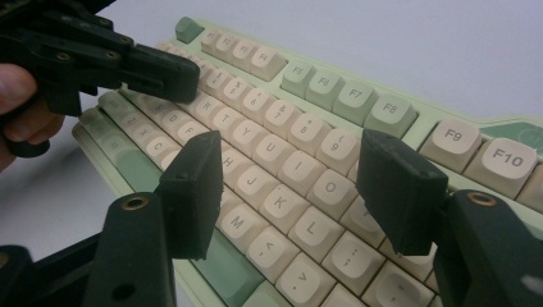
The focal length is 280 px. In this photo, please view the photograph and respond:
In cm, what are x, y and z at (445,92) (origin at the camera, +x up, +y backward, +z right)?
(3.7, -17.1, 10.7)

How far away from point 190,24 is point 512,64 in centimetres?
22.4

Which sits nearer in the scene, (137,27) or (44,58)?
(44,58)

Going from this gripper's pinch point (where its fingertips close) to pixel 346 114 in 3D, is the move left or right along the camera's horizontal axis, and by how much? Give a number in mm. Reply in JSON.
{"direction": "right", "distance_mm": 29}

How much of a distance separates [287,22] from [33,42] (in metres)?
0.19

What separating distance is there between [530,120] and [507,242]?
0.09 m

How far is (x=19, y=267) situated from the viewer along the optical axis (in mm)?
53

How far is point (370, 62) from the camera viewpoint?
0.20 m

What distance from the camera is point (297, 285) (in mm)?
105

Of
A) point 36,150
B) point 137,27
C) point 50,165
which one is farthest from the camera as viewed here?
point 137,27

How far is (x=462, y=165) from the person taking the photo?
10.9cm

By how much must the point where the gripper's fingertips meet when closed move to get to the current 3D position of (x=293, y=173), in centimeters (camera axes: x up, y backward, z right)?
(-0.3, -1.9, 0.2)

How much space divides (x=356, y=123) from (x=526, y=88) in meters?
0.11

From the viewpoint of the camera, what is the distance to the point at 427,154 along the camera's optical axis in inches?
4.68

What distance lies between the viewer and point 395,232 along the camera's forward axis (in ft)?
0.24

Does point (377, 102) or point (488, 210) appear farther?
point (377, 102)

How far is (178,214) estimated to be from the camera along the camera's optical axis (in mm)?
71

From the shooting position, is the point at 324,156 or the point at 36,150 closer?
the point at 324,156

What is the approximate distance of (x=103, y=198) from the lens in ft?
0.64

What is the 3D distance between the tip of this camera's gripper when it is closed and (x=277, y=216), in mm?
24

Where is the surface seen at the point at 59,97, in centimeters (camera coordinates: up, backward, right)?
(3.0, -14.7, -11.2)

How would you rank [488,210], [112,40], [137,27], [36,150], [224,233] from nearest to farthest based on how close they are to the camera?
1. [488,210]
2. [224,233]
3. [112,40]
4. [36,150]
5. [137,27]

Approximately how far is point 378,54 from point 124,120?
0.19m

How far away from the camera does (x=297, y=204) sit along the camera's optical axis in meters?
0.12

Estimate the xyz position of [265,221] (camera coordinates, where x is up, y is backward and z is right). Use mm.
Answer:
(-31, -126, -2)

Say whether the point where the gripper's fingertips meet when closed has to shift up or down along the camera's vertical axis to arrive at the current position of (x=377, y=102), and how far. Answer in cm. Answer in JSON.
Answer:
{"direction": "up", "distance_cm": 3.0}

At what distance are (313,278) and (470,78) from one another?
0.16 meters
